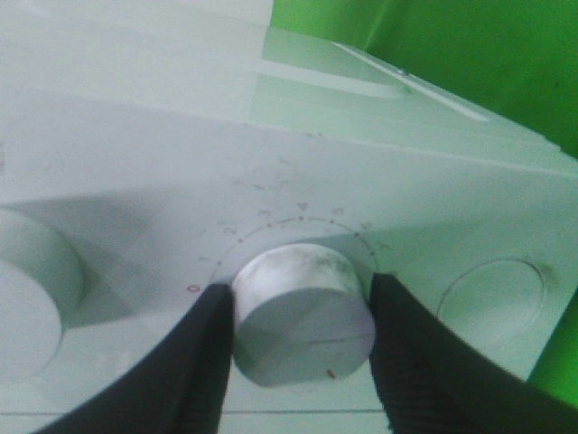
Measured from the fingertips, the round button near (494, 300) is 2.4 inches away.
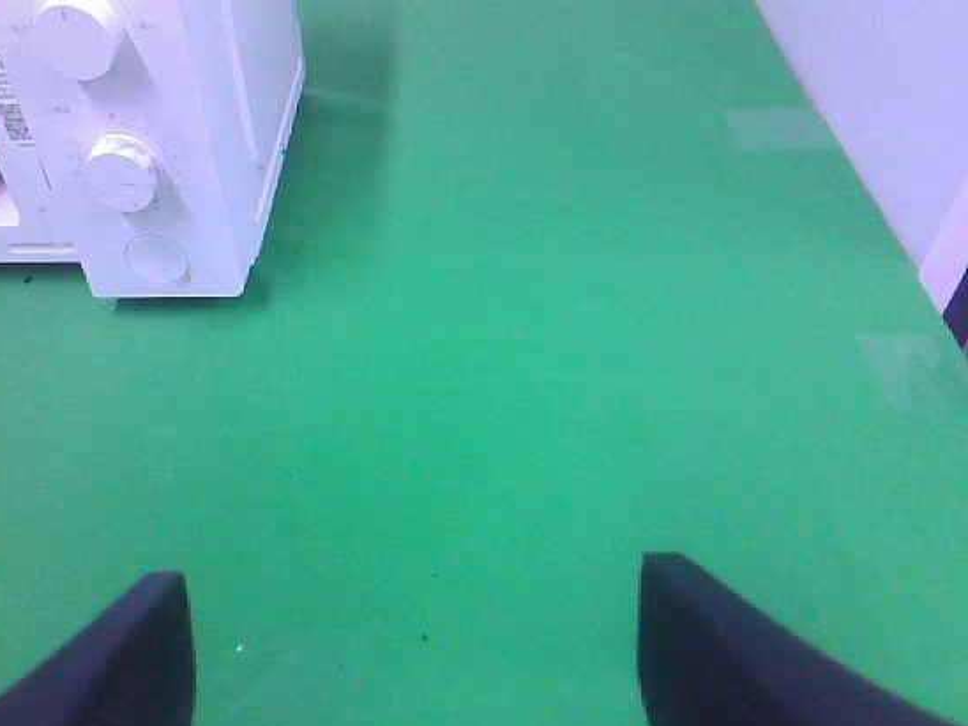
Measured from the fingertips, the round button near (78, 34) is 14.5 inches away.
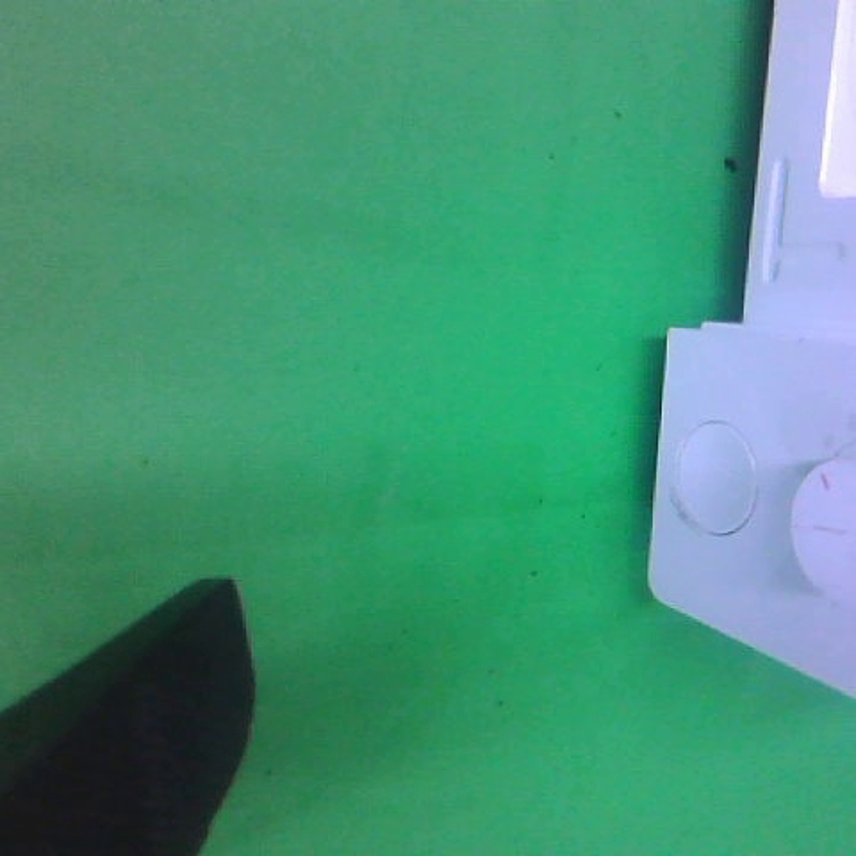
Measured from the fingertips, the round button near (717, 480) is 6.2 inches away.
